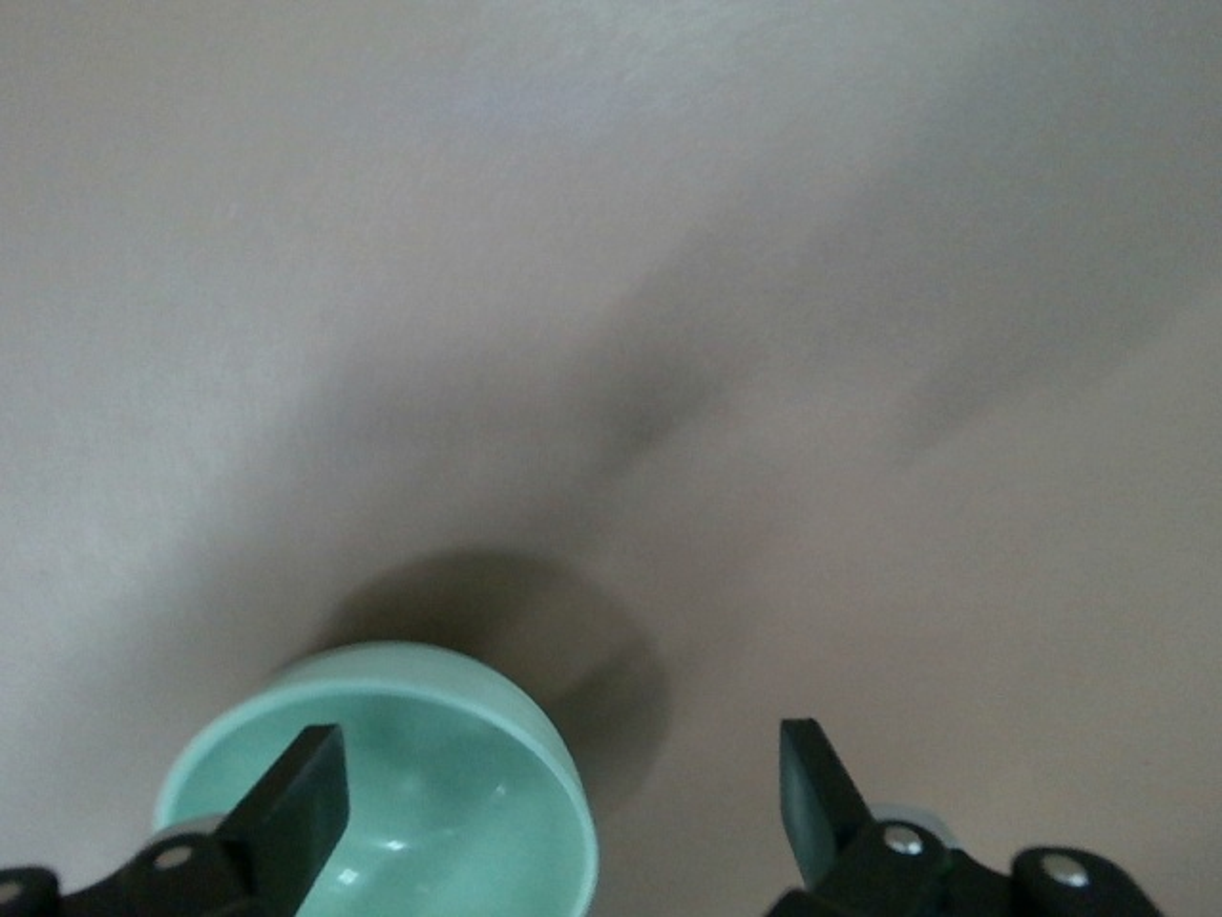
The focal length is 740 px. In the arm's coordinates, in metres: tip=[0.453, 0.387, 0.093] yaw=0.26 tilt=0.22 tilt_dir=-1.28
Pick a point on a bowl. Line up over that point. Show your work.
Bowl: pixel (468, 822)
Spot straight below the gripper: (579, 538)
Gap right in the picture ≈ -0.043 m
Gap up in the picture ≈ -0.104 m
Picture right, in the arm's axes = (cos(yaw), sin(yaw)) = (cos(0.26), sin(0.26)) = (0.966, 0.257)
Picture up, in the arm's axes = (-sin(yaw), cos(yaw)) = (-0.257, 0.966)
Move = gap right × picture right + gap up × picture up = -0.043 × (0.966, 0.257) + (-0.104) × (-0.257, 0.966) = (-0.015, -0.112) m
Target = tip + move = (0.453, 0.387) + (-0.015, -0.112) = (0.438, 0.275) m
Length of the move = √((-0.015)² + (-0.112)²) = 0.113 m
Lined up before moving (within 0.02 m)? 0.113 ≥ 0.02, so no
